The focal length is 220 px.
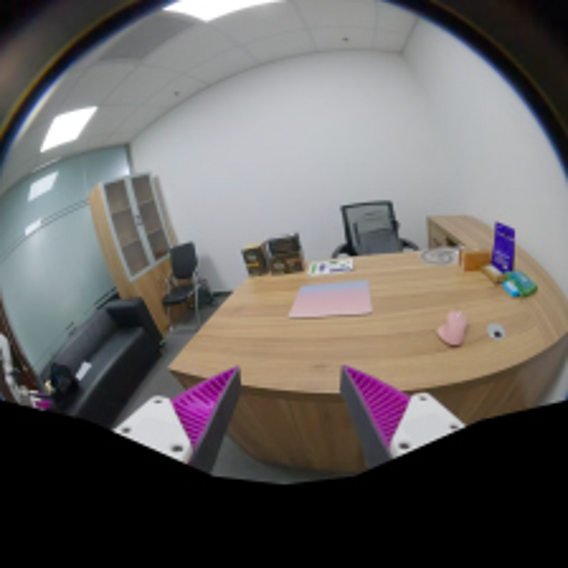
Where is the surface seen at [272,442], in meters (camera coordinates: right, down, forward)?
(-0.043, 0.580, 0.655)

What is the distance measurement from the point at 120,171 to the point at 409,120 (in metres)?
3.521

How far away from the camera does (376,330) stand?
53.8cm

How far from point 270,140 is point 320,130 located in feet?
1.634

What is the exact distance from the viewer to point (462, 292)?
0.544m

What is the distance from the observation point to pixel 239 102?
1662mm

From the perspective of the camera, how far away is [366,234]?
4.841 feet

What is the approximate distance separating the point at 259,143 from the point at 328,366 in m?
2.107

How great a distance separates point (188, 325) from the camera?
2.363 meters

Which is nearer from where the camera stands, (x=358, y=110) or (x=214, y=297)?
(x=358, y=110)

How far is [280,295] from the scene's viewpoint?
85.5 cm

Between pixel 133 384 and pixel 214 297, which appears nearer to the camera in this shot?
pixel 133 384

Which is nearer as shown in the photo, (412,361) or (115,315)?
(412,361)

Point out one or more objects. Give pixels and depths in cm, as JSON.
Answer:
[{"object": "pink mouse", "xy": [455, 328], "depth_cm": 40.2}, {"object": "large wooden table", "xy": [305, 343], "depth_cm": 56.9}, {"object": "wooden cabinet", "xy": [133, 229], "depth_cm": 193.8}, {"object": "dark sofa", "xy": [107, 356], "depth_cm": 134.3}, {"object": "pink mat", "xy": [330, 300], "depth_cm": 72.8}]

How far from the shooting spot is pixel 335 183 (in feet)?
6.130

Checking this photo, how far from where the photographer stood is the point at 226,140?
1900 millimetres

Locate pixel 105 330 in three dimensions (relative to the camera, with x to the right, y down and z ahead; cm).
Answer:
(-177.0, 46.9, 160.0)

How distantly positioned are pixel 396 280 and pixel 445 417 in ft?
2.470
